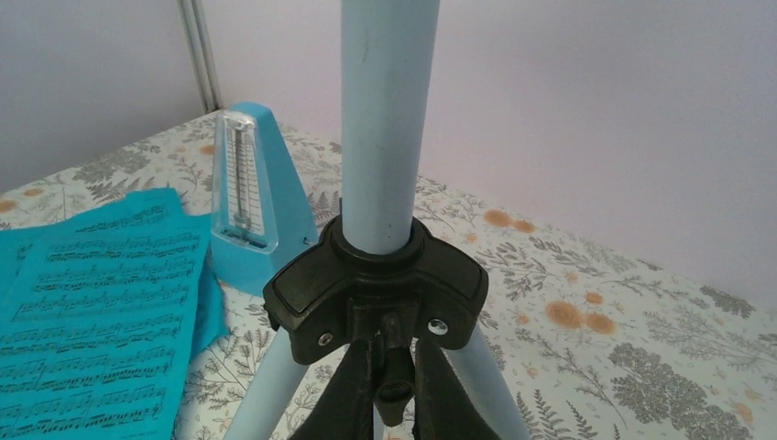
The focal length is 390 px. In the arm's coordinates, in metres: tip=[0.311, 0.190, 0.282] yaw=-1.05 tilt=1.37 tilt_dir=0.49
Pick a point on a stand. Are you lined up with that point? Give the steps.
Stand: at (381, 288)
Spot straight below the gripper: (397, 367)
Offset right in the image ≈ -0.006 m
Offset up in the image ≈ 0.017 m
Image right, in the arm's axes = (cos(yaw), sin(yaw)) = (cos(-1.05), sin(-1.05)) = (0.498, -0.867)
Image up, in the arm's axes = (-sin(yaw), cos(yaw)) = (0.867, 0.498)
Move = offset right × image right + offset up × image up = -0.006 × (0.498, -0.867) + 0.017 × (0.867, 0.498) = (0.012, 0.014) m
Target = tip + move = (0.311, 0.190) + (0.012, 0.014) = (0.323, 0.204) m
Distance to move = √(0.012² + 0.014²) = 0.018 m
Lined up (within 0.02 m)? 0.018 < 0.02, so yes
